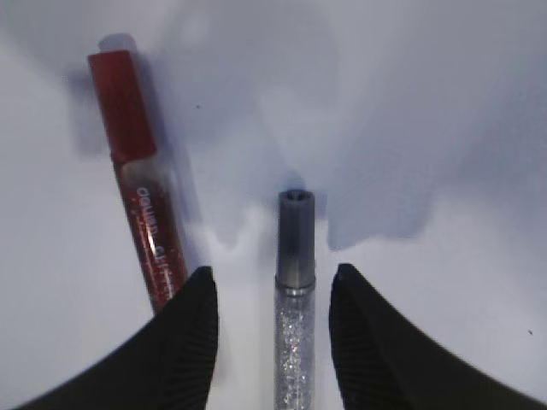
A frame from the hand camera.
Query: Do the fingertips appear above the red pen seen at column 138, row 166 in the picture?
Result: No.
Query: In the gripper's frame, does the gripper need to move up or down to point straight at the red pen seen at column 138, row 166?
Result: Up.
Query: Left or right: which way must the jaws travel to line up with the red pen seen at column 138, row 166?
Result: Left.
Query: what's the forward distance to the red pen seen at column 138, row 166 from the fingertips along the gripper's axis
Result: Roughly 0.9 in.
